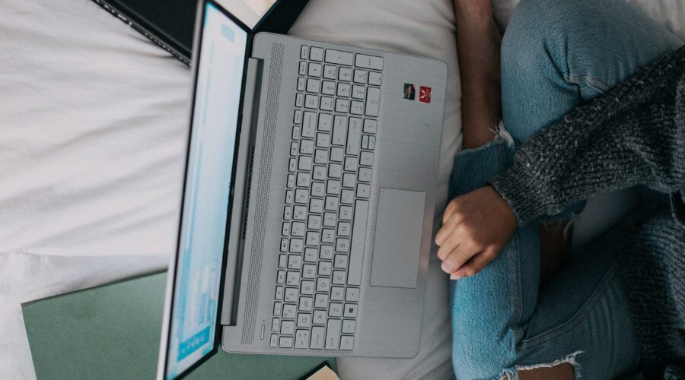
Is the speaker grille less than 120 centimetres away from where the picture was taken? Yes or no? yes
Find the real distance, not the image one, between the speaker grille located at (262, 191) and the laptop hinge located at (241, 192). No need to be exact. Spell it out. three centimetres
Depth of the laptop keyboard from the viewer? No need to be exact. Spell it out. seventy-eight centimetres
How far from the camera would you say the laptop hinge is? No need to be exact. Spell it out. seventy-five centimetres
